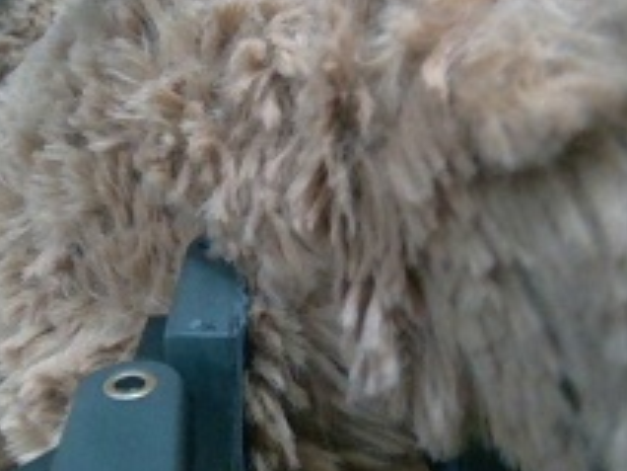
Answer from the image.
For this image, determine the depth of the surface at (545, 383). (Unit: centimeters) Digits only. 6.4
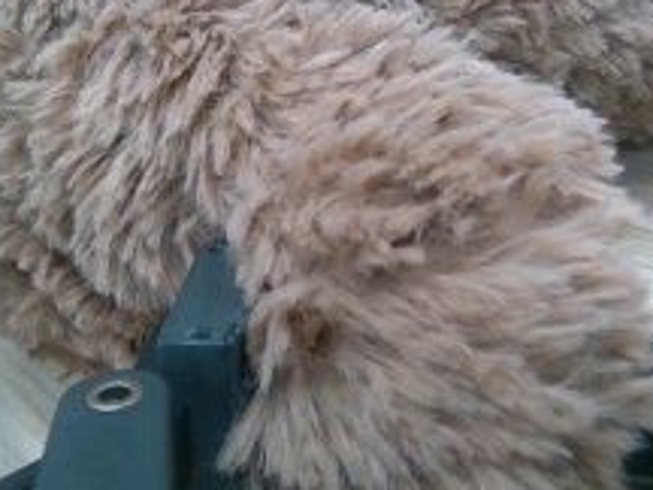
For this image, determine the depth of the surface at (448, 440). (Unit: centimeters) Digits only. 6.7
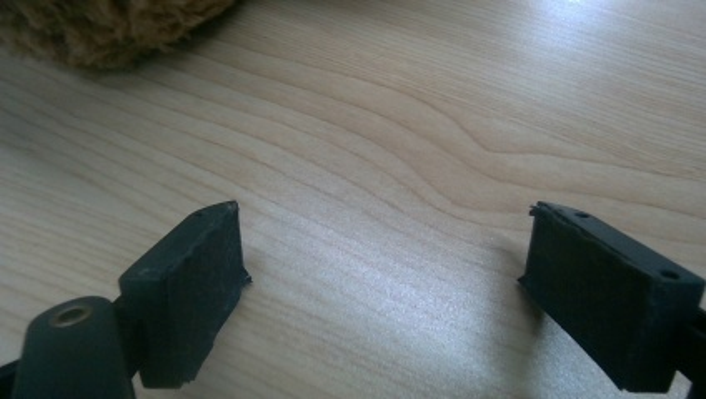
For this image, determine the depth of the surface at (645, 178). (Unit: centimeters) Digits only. 11.6
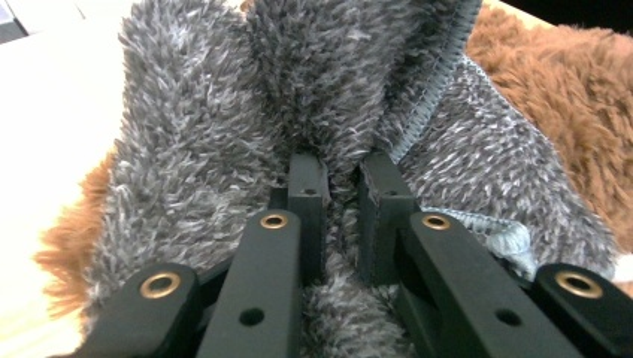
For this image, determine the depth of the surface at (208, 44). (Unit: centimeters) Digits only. 10.3
